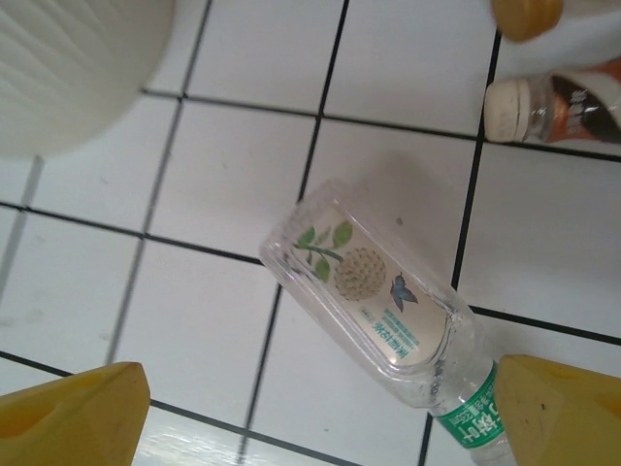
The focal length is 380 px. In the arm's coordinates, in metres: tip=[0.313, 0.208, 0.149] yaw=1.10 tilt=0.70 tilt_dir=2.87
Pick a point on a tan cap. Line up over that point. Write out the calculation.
Tan cap: at (526, 15)
Where the gripper would land: (348, 351)
Gap right in the picture: about 0.102 m
Gap up in the picture: about 0.172 m
Picture right, in the arm's axes = (cos(yaw), sin(yaw)) = (cos(1.10), sin(1.10)) = (0.454, 0.891)
Picture up, in the arm's axes = (-sin(yaw), cos(yaw)) = (-0.891, 0.454)
Move = gap right * picture right + gap up * picture up = 0.102 * (0.454, 0.891) + 0.172 * (-0.891, 0.454) = (-0.107, 0.169) m
Goal = tip + move = (0.313, 0.208) + (-0.107, 0.169) = (0.206, 0.377) m
Distance to move = sqrt((-0.107)^2 + 0.169^2) = 0.200 m
Lined up to begin with (within 0.02 m)? 0.200 >= 0.02, so no
